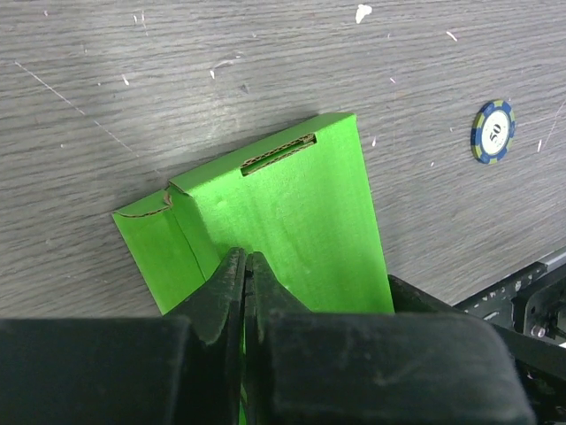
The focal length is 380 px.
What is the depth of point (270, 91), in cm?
16.8
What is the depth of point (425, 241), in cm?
23.8
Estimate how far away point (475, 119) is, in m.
0.233
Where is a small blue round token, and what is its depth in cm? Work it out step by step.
Position in the image: (494, 124)
Edges: (493, 101), (493, 163)
Size in the image = 163 - 101 = 62 px
Real size: about 3.9 cm
Distance = focal length * real size / size in the image = 380 * 3.9 / 62 = 23.9 cm
